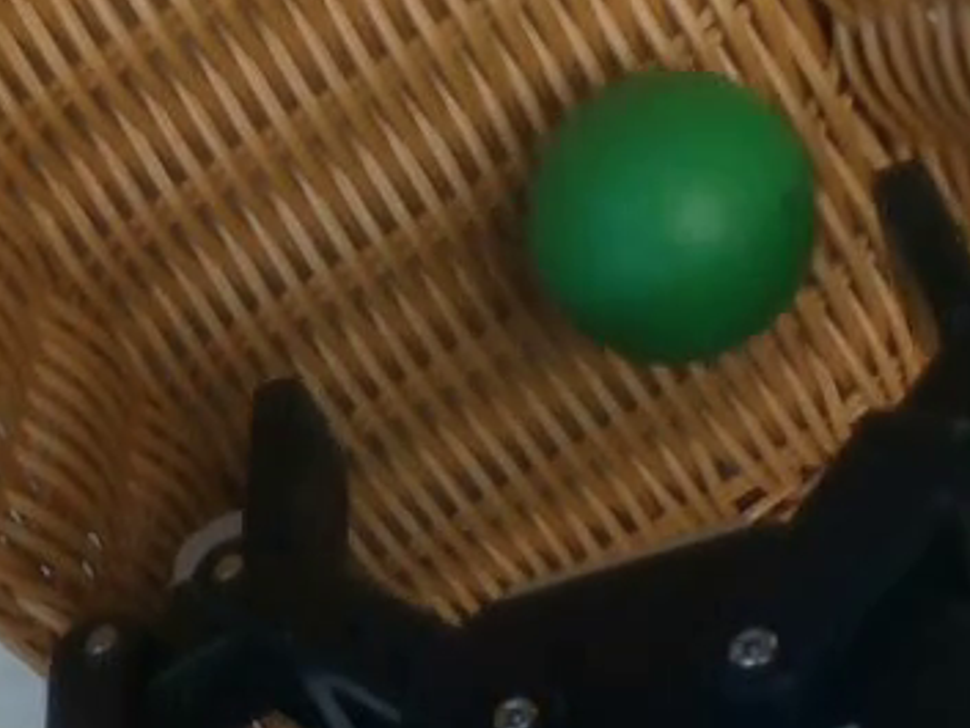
I'd like to know the width of the ball at pixel (674, 218).
A) 1.7 inches B) 2.8 inches
A) 1.7 inches
Distance of the weave at pixel (59, 182) from the lens?
A) 10.8 inches B) 20.4 inches
A) 10.8 inches
How far into the scene is the ball at pixel (674, 218), counting from the camera?
A) 5.9 inches B) 9.8 inches
B) 9.8 inches
